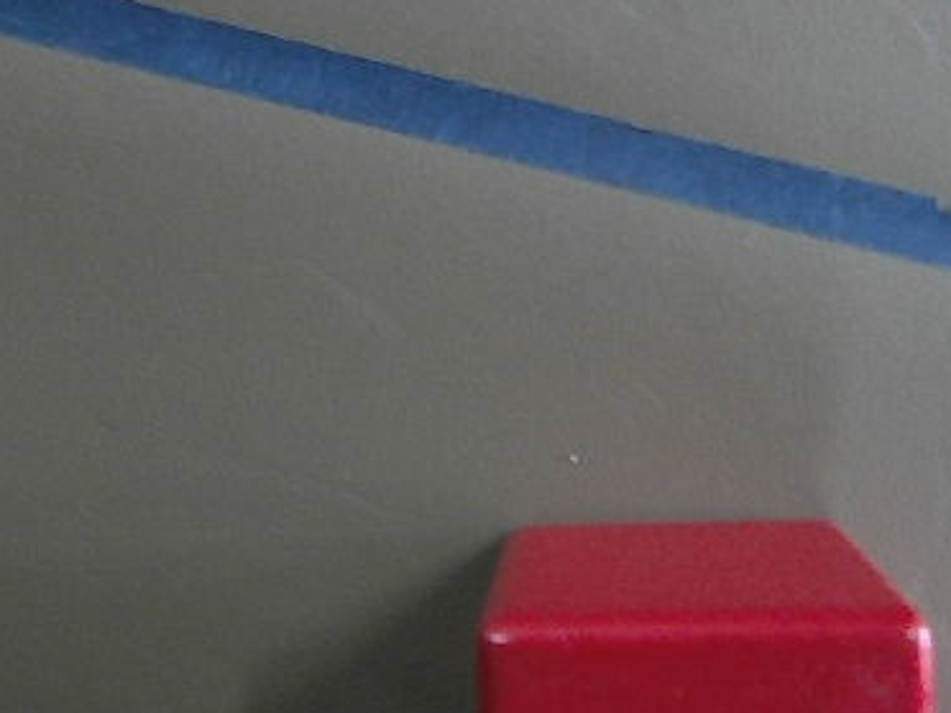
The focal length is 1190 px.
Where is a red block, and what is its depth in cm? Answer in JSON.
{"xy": [706, 686], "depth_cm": 12.8}
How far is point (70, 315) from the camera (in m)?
0.177
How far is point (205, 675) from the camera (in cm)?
17.6
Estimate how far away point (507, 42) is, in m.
0.178
